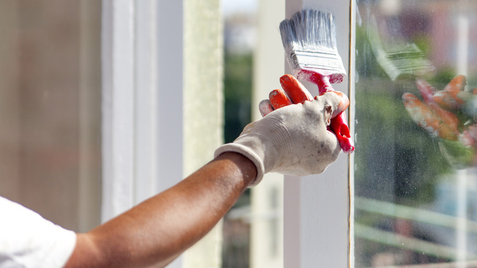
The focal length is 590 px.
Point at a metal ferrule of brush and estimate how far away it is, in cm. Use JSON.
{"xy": [317, 60], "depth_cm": 75.2}
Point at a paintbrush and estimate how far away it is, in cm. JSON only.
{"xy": [317, 58], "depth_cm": 75.3}
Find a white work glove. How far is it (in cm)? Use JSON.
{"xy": [292, 138], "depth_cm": 68.8}
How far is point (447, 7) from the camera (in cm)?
69.0
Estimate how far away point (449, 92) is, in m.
0.691
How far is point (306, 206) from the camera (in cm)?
80.4
